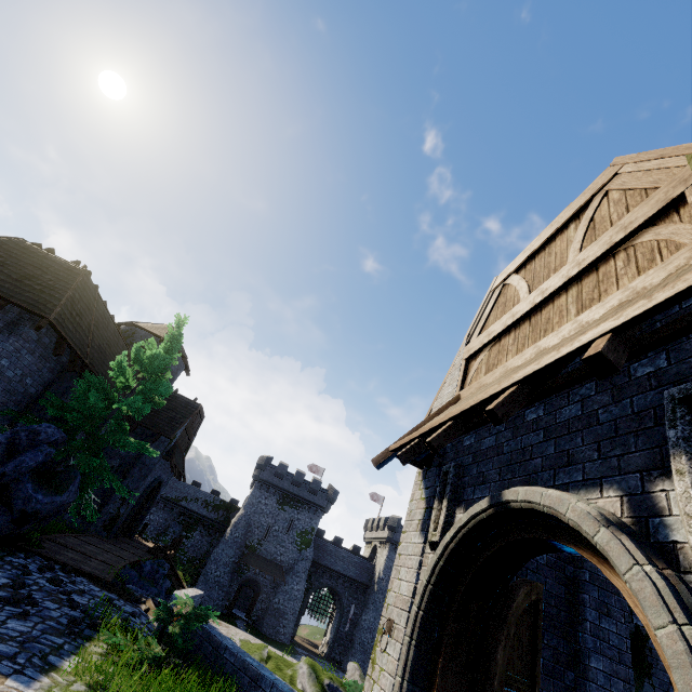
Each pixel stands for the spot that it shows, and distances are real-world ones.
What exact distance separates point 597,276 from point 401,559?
5358mm

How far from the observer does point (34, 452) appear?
32.3 feet

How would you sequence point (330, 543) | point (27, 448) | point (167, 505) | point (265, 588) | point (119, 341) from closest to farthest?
point (27, 448) → point (119, 341) → point (265, 588) → point (167, 505) → point (330, 543)

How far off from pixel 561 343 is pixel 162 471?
85.4 feet

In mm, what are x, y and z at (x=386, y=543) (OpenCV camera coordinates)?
(5570, 27108, 47531)

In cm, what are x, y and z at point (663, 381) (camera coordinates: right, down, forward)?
(281, 31, 307)

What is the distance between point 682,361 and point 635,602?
6.46 feet

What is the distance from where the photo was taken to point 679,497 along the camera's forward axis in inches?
95.6

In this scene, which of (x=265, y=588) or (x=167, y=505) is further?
(x=167, y=505)

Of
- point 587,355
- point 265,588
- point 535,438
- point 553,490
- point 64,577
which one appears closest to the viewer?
point 587,355

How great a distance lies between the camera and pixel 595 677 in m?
5.25

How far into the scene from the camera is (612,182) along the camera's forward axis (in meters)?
5.31

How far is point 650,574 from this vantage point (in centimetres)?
229

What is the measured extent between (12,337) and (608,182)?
1638 cm

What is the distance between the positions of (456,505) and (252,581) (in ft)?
152

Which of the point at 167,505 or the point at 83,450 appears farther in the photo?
the point at 167,505

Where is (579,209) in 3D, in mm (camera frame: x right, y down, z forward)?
(3930, -2307, 5836)

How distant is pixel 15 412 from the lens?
480 inches

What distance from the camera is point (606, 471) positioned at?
125 inches

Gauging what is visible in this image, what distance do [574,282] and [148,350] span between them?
49.6 ft

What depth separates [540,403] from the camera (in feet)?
14.7

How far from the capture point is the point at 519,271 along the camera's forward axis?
7078 millimetres

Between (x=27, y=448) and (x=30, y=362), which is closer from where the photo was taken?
(x=27, y=448)
